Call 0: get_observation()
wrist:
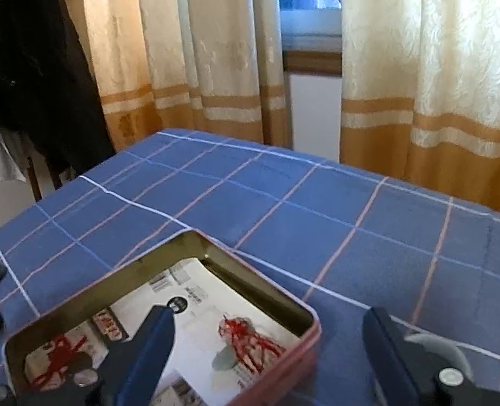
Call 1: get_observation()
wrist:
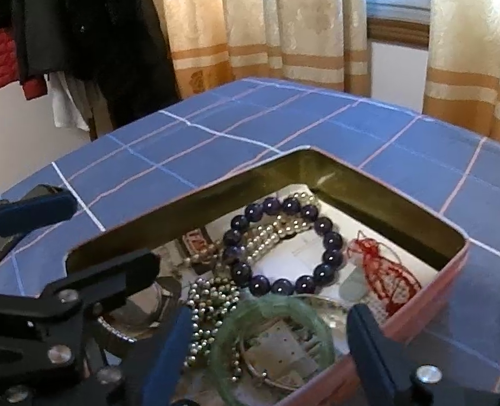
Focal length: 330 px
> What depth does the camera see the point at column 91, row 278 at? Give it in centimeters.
11.4
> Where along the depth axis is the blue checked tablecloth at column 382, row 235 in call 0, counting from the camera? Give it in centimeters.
31.6
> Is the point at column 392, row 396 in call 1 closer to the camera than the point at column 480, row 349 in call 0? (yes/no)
yes
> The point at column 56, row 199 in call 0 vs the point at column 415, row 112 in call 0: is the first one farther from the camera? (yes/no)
no
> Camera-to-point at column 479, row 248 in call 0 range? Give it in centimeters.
27.9
